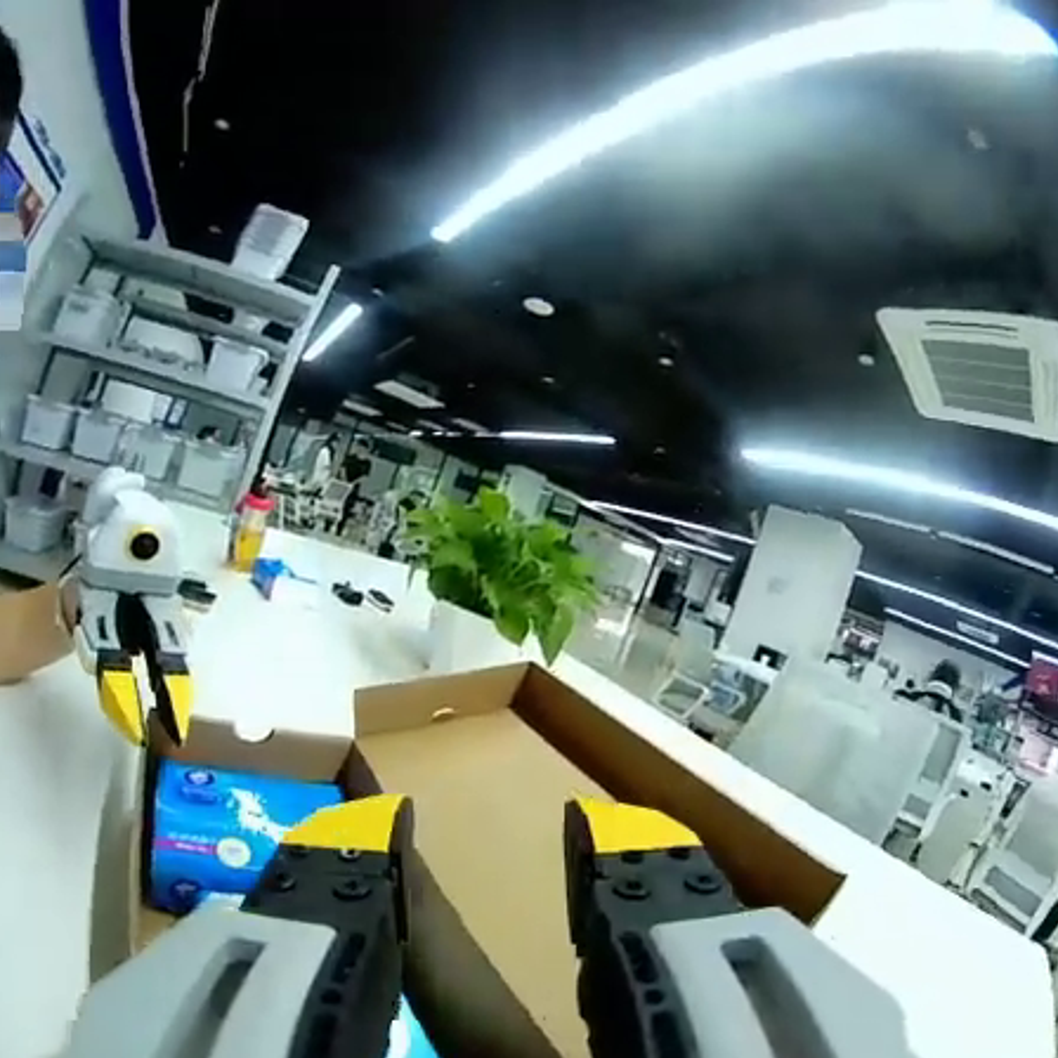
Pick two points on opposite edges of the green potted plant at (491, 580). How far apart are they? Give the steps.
True size ≈ 26.2 cm
Opposite edges: (431, 591), (589, 563)
Apparent size = sqrt((589 - 431)^2 + (591 - 563)^2) = 160 px
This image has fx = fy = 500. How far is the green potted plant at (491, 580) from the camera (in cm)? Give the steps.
Distance from the camera = focal length * true size / apparent size = 500 * 26.2 / 160 = 81.9 cm
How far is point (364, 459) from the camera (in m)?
5.124
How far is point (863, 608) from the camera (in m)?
4.478
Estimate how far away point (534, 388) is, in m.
4.512
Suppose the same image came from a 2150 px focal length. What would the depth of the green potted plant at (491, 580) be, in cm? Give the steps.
Distance from the camera = focal length * true size / apparent size = 2150 * 26.2 / 160 = 352.1 cm
